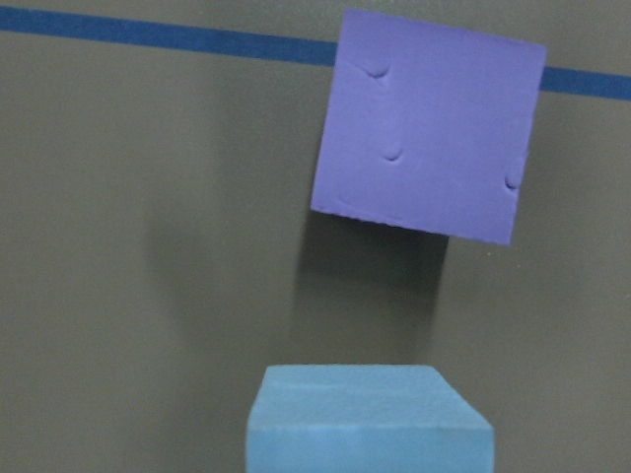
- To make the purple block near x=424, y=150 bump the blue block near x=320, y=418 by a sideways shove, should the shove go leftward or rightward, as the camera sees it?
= leftward
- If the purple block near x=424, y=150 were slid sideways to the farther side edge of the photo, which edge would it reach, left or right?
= left
